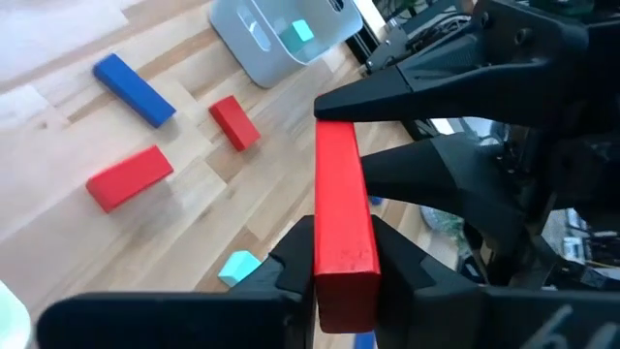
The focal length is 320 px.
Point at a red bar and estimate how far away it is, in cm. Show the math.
Pixel: (227, 111)
Edge pixels: (220, 101), (250, 145)
Size in the image = √((250 − 220)² + (145 − 101)²) = 53 px
Physical size ≈ 6.0 cm
Depth = focal length × physical size ÷ size in the image = 320 × 6.0 ÷ 53 = 36.2 cm
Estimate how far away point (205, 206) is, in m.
0.332
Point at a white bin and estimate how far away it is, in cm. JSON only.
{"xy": [248, 20], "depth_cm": 35.5}
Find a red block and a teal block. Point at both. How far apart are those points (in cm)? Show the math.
Red block: at (145, 168), depth ≈ 27.4 cm
Teal block: at (242, 265), depth ≈ 31.2 cm
Offset across the image ≈ 12.3 cm
Depth offset = 31.2 − 27.4 = 3.8 cm
Total distance = √(offset across the image² + depth offset²) = √(12.3² + 3.8²) = 12.9 cm
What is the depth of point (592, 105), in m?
0.115
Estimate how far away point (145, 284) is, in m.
0.278
